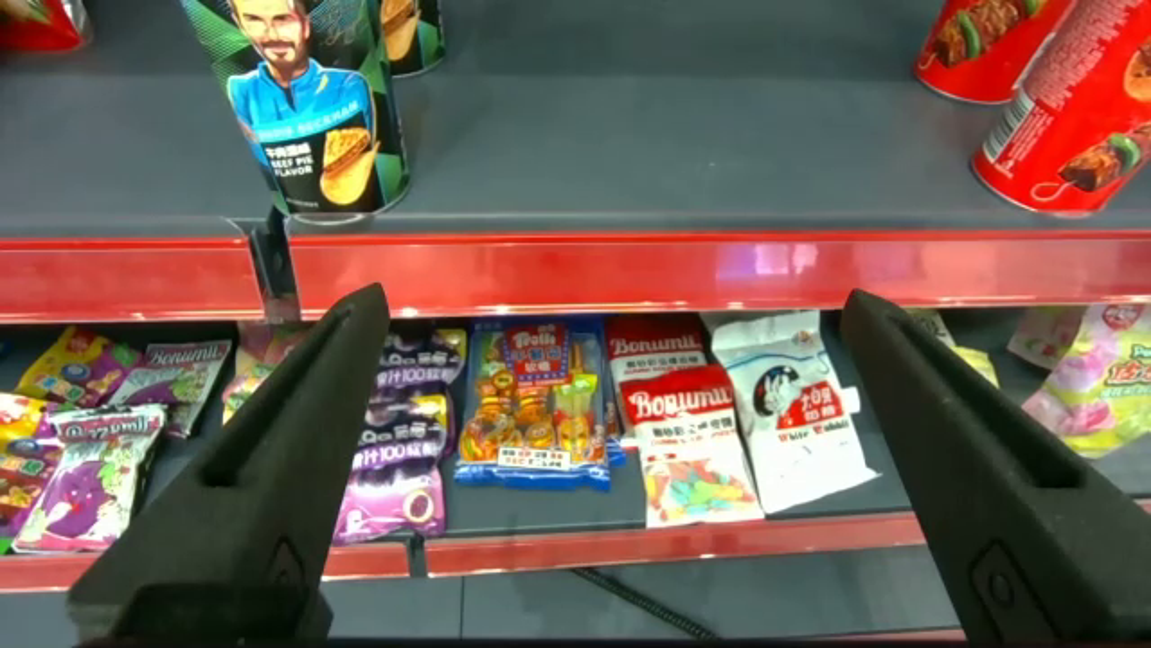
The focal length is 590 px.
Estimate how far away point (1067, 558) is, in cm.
6.7
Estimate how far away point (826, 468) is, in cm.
63.8
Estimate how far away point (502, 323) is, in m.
0.709
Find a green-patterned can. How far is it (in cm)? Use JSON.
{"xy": [294, 47], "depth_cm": 21.1}
